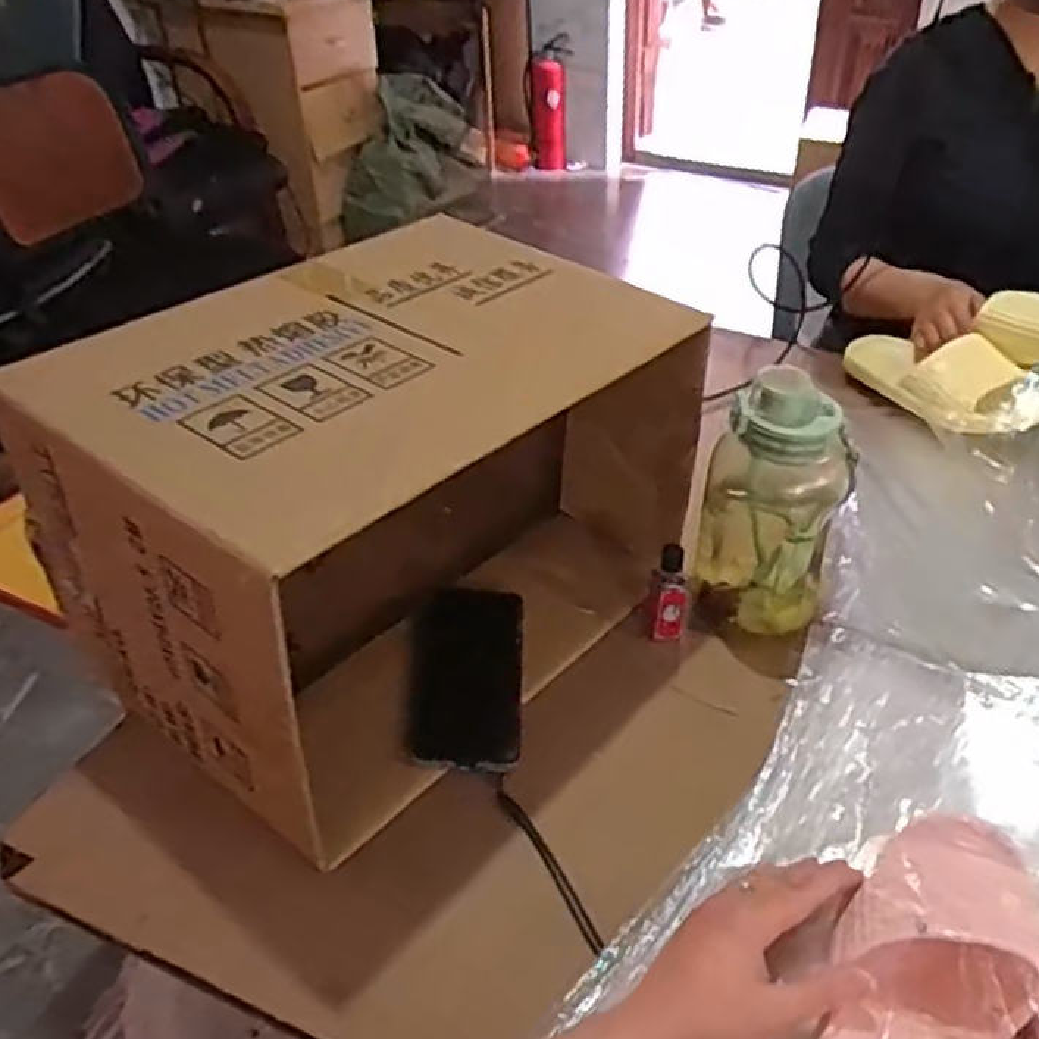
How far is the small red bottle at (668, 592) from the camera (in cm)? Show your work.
Edges: (669, 543), (668, 642)
Actual size ≈ 8.0 cm
Size in pixels = √((669 − 668)² + (642 − 543)²) = 99 px
Focal length ≈ 930 px
Depth = focal length × actual size ÷ size in pixels = 930 × 8.0 ÷ 99 = 75.2 cm
